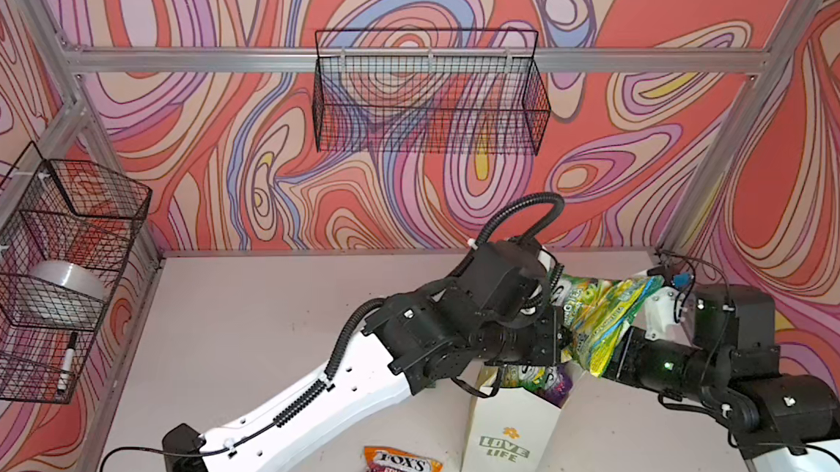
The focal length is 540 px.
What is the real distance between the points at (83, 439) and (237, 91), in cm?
69.8
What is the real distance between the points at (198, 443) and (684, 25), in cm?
100.3
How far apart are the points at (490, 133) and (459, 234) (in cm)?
27.3
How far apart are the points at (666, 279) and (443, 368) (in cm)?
31.7
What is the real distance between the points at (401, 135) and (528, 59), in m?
0.276
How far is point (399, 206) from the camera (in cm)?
119.8
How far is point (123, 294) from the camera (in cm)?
115.9
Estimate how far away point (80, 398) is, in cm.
98.4
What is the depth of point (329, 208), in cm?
119.8
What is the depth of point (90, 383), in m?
1.014
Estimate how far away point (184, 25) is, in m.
0.900
